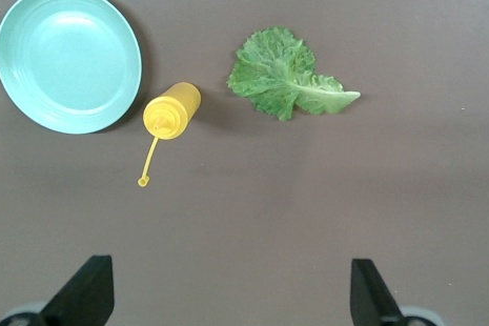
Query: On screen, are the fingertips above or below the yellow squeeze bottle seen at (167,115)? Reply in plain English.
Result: The fingertips appear below the yellow squeeze bottle seen at (167,115) in the photo.
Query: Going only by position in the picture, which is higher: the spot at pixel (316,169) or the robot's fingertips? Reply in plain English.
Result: In the picture, the spot at pixel (316,169) appears higher than the robot's fingertips.
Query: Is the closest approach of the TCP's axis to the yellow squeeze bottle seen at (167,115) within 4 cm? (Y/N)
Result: N
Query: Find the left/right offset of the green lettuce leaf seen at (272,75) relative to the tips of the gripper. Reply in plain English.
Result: Approximately 2.9 cm right.
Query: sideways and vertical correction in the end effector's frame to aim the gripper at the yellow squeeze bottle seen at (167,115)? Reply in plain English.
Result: You'd move 8.6 cm left and 3.3 cm up.
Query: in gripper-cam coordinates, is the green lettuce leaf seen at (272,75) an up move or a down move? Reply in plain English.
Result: Camera frame says up.
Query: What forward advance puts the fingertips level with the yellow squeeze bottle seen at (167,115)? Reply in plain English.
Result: 27.1 cm or so.
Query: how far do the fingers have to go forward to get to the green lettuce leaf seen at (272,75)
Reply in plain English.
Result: That'd be 39.7 cm.
